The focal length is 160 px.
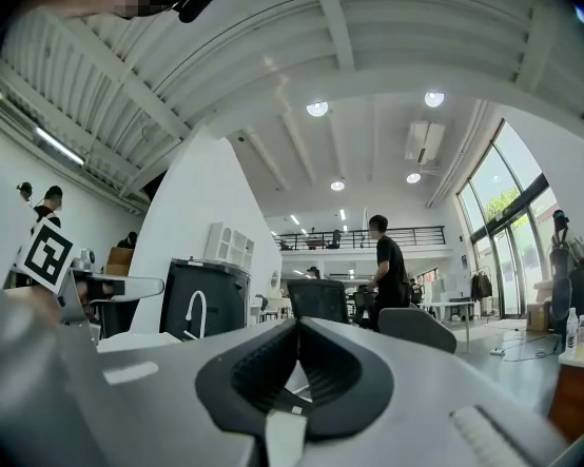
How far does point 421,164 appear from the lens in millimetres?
4194

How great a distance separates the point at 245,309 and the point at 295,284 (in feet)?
1.78

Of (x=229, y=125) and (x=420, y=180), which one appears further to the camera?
(x=420, y=180)

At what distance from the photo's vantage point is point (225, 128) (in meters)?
1.39

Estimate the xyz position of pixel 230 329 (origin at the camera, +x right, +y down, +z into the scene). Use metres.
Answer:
(-0.447, 0.684, 0.995)

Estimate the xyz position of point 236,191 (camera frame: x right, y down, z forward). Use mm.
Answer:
(-1130, -864, 3119)

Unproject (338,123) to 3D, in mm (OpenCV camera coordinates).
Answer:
(1358, -3258, 4083)

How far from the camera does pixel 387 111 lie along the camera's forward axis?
10.887ft

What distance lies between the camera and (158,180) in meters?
2.23

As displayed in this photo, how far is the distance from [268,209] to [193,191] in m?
5.94

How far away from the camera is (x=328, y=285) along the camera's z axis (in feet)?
2.94

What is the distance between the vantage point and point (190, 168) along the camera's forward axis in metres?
1.26

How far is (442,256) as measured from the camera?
14.572 ft

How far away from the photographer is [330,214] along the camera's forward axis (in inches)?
265.00

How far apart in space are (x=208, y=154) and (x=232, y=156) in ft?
5.78

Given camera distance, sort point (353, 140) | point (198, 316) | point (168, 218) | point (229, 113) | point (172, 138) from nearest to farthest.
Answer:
point (198, 316), point (168, 218), point (229, 113), point (172, 138), point (353, 140)

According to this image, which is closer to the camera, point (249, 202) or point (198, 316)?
point (198, 316)

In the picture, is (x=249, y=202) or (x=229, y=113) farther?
(x=249, y=202)

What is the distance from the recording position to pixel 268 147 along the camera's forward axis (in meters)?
5.41

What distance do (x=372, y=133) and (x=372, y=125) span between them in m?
0.25

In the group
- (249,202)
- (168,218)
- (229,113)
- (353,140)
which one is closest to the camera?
(168,218)

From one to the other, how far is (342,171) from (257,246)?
426.3 centimetres

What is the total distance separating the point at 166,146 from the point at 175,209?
1.23 metres
